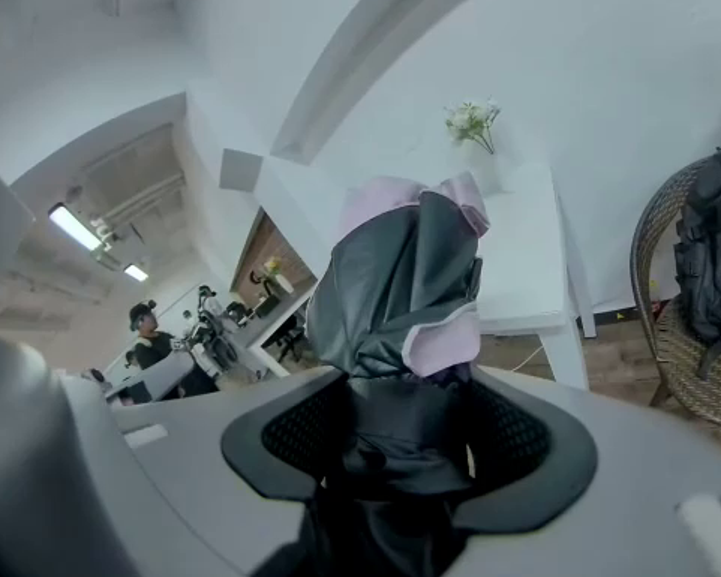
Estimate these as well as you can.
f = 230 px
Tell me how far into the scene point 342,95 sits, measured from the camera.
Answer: 72.6 centimeters
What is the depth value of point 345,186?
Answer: 107.1 centimeters
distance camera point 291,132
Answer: 94.2 centimeters
